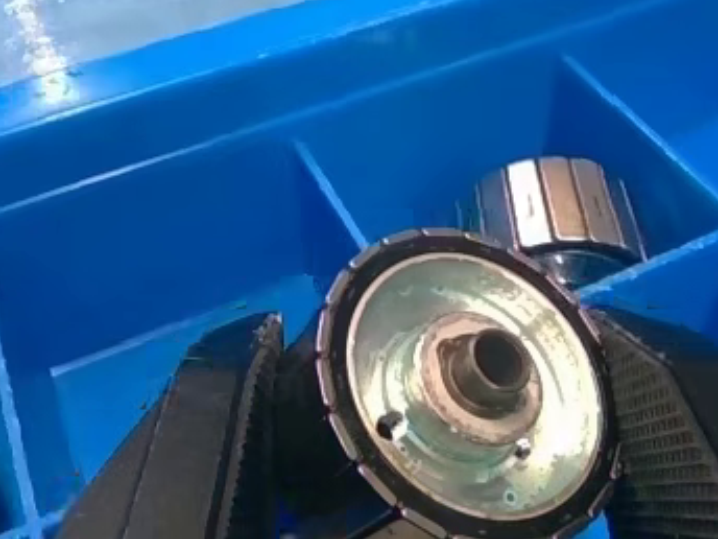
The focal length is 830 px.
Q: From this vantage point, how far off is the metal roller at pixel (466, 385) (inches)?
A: Estimated at 3.3 in.
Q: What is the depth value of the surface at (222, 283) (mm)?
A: Close to 156 mm.
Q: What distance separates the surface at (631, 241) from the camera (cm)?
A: I'd estimate 14.3 cm.
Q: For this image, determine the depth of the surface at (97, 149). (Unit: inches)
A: Depth: 5.0 in.
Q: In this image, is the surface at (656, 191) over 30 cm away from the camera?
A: No.
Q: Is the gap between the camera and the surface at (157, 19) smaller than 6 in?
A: No.
